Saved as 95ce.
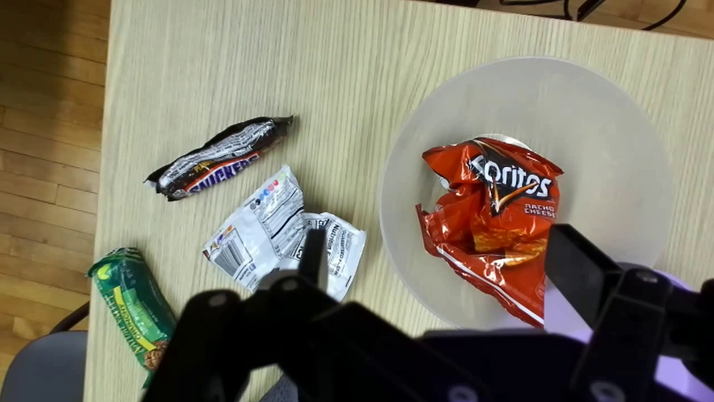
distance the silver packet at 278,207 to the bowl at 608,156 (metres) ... 0.28
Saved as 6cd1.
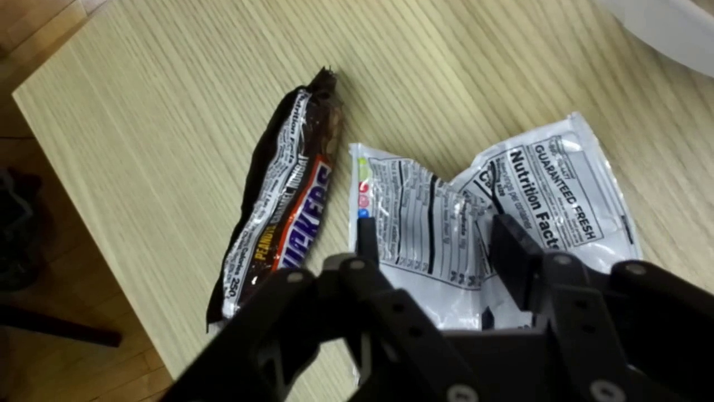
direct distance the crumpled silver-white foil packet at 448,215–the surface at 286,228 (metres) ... 0.07
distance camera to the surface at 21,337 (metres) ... 1.13
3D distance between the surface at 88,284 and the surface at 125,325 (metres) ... 0.15
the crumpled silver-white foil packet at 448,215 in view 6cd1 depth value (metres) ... 0.17
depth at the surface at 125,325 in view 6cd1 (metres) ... 1.04
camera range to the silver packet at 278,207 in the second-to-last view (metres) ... 0.35
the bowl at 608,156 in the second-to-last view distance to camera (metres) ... 0.33
